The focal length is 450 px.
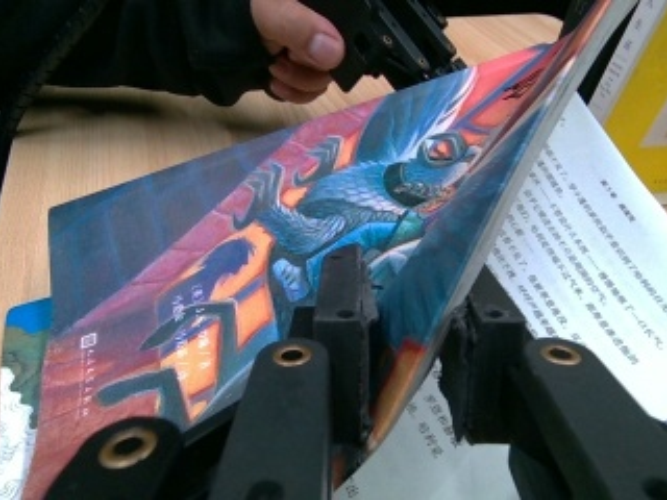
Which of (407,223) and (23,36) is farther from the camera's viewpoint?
(23,36)

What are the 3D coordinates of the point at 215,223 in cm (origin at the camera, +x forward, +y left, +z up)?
(17.3, 4.4, 1.0)

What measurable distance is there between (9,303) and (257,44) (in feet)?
0.603

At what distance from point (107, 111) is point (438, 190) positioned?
0.986 feet

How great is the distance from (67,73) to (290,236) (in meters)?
0.247

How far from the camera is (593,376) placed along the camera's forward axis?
64mm

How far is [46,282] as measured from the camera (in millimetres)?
232

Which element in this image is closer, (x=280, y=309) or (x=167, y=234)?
(x=280, y=309)

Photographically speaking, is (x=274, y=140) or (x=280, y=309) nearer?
(x=280, y=309)

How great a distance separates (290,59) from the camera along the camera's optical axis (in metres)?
0.267

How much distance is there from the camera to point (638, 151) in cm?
27.6

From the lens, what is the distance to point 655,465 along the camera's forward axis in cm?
4.7

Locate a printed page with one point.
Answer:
(595, 251)

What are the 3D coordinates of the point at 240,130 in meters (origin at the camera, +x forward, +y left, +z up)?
(0.340, 0.068, 0.089)

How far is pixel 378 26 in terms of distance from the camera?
0.724 ft

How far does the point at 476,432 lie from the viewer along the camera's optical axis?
78 millimetres

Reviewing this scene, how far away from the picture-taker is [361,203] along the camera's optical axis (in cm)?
15.6
